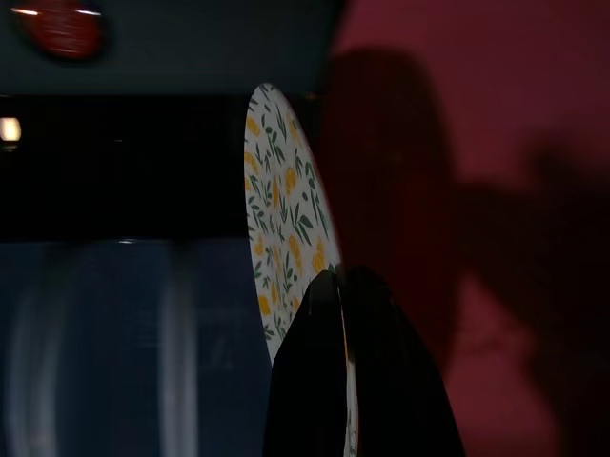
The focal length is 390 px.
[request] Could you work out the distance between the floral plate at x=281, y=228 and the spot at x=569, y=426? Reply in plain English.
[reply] Best guess: 12.1 cm.
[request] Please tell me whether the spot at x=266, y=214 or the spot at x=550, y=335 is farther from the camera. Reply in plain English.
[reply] Farther: the spot at x=266, y=214
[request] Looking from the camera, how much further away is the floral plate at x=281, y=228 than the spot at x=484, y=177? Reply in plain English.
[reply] It's 5.7 cm farther away.
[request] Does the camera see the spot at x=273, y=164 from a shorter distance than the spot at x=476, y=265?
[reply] Nope
